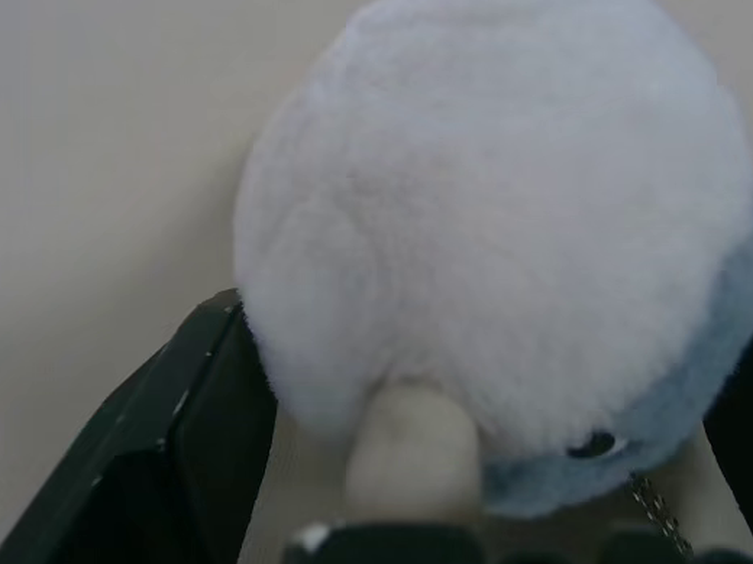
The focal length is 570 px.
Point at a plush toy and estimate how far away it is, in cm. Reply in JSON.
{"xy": [513, 206], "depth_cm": 6.3}
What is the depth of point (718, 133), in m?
0.07
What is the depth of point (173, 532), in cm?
6.1
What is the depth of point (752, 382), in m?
0.07
